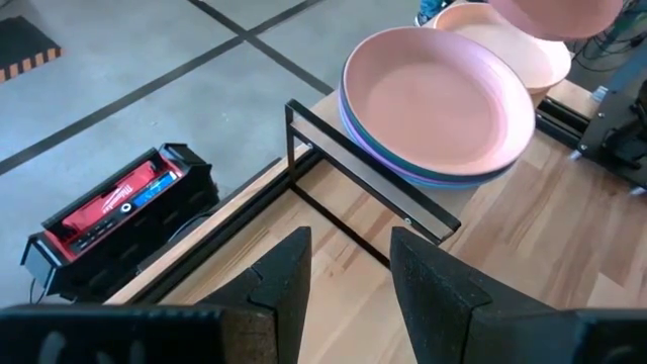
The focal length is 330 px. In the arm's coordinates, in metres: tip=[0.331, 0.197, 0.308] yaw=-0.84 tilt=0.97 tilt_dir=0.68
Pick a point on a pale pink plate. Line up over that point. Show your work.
Pale pink plate: pixel (439, 99)
Where the gripper would land: (316, 363)
Offset right in the picture ~ 0.122 m
Offset up in the picture ~ 0.230 m
Picture right, in the arm's axes = (cos(yaw), sin(yaw)) = (cos(-0.84), sin(-0.84)) = (0.667, -0.745)
Picture up, in the arm's axes = (-sin(yaw), cos(yaw)) = (0.745, 0.667)
Move = offset right * picture right + offset up * picture up = 0.122 * (0.667, -0.745) + 0.230 * (0.745, 0.667) = (0.253, 0.063) m
New position = tip + move = (0.331, 0.197) + (0.253, 0.063) = (0.584, 0.260) m
Distance to move = sqrt(0.253**2 + 0.063**2) = 0.261 m
Lined up already (within 0.02 m)? 0.261 >= 0.02, so no
